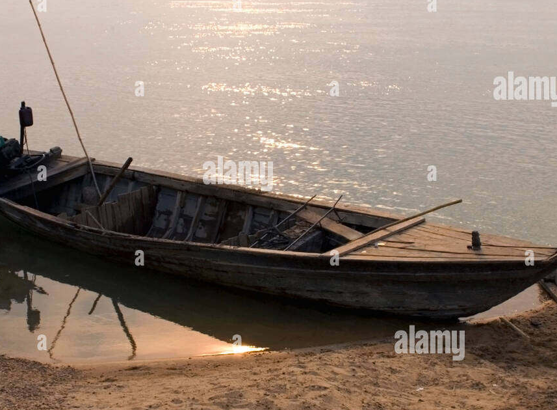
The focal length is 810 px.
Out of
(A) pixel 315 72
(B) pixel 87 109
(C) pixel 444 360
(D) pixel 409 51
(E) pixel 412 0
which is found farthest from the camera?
(E) pixel 412 0

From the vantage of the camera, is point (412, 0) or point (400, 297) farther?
point (412, 0)

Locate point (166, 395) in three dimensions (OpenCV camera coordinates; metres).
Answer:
(-1.04, 1.76, 7.46)

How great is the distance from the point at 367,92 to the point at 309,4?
50255mm

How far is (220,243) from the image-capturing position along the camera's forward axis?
36.0ft

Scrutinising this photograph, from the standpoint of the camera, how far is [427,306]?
9427mm

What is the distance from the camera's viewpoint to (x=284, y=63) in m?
33.5

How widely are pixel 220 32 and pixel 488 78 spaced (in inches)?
869

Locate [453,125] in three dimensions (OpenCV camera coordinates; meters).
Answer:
(4.56, -2.06, 21.33)

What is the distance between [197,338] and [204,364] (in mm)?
1176

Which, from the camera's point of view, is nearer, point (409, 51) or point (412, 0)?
point (409, 51)

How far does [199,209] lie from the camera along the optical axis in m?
12.1

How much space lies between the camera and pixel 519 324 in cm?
951

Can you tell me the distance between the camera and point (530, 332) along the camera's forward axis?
9.27 metres

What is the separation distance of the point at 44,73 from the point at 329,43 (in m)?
15.4

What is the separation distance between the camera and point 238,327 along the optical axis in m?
10.2

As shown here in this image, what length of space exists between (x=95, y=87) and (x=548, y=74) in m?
16.2

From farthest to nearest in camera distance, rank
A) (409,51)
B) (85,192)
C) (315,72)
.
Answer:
(409,51) > (315,72) > (85,192)

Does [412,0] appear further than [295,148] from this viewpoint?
Yes

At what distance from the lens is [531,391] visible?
7621 millimetres

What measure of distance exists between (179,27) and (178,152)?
107 feet

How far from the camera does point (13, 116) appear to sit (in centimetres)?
2280

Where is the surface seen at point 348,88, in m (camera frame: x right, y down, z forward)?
(2.34, -3.91, 27.26)
